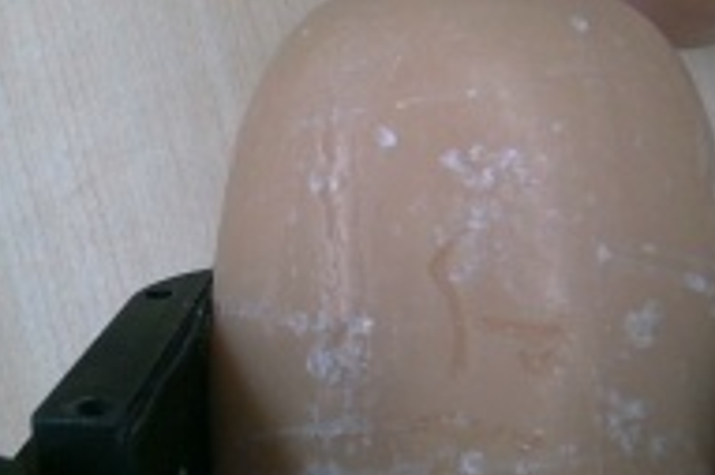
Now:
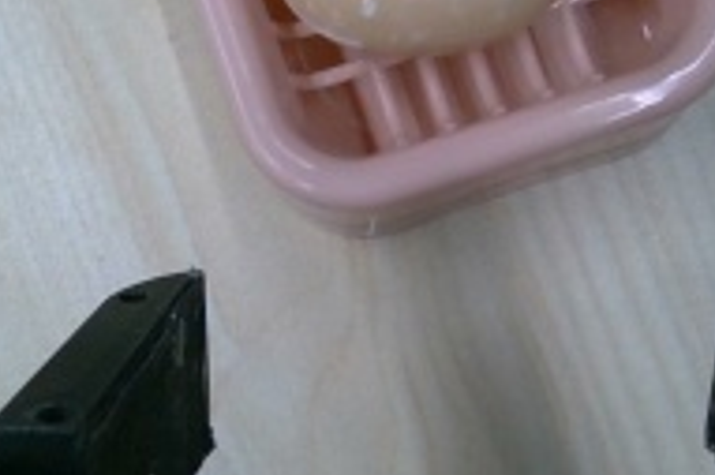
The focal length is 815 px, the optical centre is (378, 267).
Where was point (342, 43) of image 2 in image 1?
out of view
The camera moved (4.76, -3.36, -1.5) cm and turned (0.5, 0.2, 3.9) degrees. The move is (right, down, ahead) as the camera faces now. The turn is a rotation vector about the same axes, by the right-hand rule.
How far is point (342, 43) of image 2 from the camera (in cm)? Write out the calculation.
In image 1: out of view, so can't triangulate
Depth ≈ 12.8 cm
